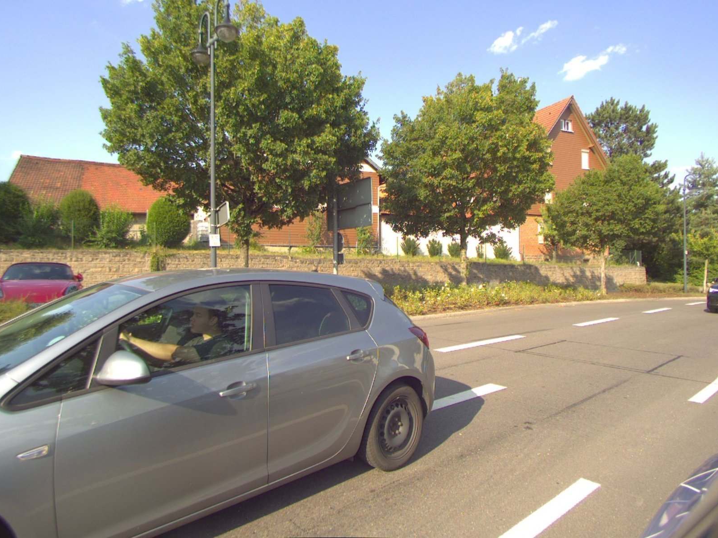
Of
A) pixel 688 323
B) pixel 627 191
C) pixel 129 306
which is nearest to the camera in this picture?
pixel 129 306

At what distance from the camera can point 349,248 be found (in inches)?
1104

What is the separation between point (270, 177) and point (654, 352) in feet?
32.5

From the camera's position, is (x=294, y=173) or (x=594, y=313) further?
(x=594, y=313)

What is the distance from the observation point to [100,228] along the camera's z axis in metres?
19.9

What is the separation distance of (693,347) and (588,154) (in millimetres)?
32600

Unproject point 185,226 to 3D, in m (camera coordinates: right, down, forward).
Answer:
(-8.50, -2.02, 21.35)

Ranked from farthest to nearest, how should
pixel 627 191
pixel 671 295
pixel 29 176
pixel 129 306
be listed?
1. pixel 29 176
2. pixel 671 295
3. pixel 627 191
4. pixel 129 306

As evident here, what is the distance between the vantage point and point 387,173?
64.7 feet

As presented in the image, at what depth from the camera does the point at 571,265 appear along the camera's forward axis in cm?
3175

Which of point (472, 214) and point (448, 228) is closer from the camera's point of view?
point (472, 214)

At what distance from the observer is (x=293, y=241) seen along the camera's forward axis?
2639 centimetres

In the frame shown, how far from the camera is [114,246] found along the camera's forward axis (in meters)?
20.3

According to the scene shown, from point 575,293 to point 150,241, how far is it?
20295 millimetres

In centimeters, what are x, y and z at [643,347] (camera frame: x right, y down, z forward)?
(532, 142, 865)

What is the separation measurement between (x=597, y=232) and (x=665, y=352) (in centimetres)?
1647

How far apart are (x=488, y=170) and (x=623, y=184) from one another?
30.0 ft

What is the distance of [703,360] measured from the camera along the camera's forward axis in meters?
7.64

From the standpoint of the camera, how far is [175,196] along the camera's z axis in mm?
12176

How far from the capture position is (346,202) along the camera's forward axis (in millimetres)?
14165

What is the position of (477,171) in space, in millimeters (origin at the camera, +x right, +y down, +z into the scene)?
(4995, -3984, 19129)

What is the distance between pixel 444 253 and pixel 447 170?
16.1 m

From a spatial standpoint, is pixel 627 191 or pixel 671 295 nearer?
pixel 627 191
